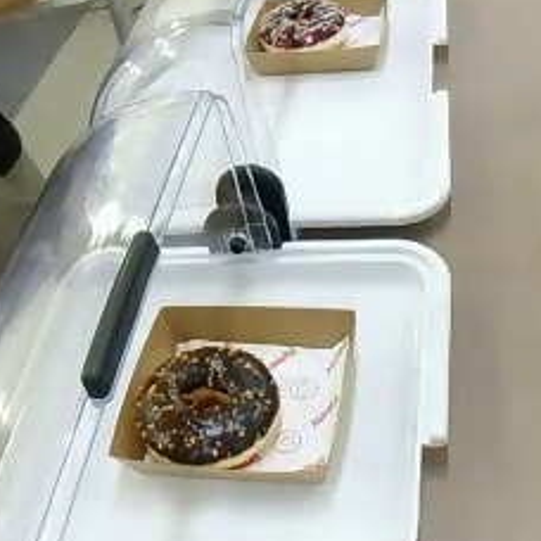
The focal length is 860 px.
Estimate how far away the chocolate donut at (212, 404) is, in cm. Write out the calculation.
Real span ≈ 9.0 cm
Opposite edges: (138, 406), (278, 406)
Span in pixels = 278 - 138 = 140 px
Depth = focal length × real span / span in pixels = 860 × 9.0 / 140 = 55.3 cm
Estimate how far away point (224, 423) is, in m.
0.538
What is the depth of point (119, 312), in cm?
37.3
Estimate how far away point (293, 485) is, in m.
0.525
